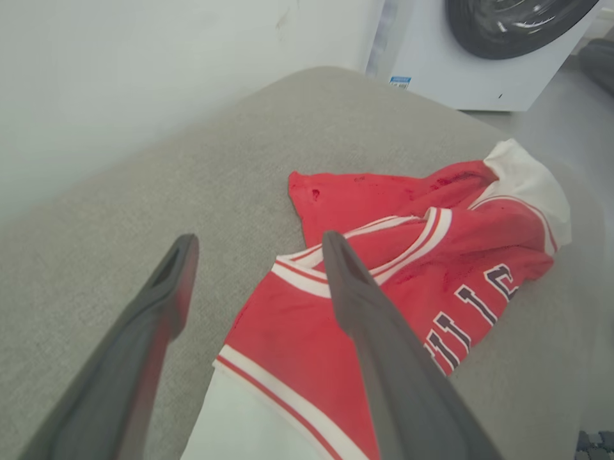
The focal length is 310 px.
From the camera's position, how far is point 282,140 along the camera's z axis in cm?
40.1

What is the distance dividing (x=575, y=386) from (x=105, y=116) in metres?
0.65

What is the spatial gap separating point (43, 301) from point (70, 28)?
35.1cm

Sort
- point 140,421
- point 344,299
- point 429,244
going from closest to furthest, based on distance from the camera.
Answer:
point 140,421 → point 344,299 → point 429,244

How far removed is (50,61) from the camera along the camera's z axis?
1.159 feet

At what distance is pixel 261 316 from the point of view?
9.31 inches

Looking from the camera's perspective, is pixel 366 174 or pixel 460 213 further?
pixel 366 174

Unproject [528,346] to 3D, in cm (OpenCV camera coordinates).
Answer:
(19.2, 10.2, 28.9)

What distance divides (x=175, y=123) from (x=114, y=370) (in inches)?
23.60

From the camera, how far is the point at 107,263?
0.26m

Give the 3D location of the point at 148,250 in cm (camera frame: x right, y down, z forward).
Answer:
(-14.4, 1.9, 27.0)

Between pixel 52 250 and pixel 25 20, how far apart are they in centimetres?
28.4

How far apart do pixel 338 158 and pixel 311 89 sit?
0.618 feet

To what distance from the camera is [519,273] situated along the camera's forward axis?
0.942 ft

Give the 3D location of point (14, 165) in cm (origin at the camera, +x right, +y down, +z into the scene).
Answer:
(-40.1, -8.9, 37.8)

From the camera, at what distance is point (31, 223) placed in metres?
0.28

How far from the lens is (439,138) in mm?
460

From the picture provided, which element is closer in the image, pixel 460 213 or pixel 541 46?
pixel 460 213

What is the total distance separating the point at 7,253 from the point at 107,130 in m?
0.28

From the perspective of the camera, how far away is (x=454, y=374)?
0.26m

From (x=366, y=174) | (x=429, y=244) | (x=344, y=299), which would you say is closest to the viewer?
(x=344, y=299)

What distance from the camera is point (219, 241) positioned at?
286 millimetres

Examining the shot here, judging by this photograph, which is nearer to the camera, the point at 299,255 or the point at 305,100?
the point at 299,255
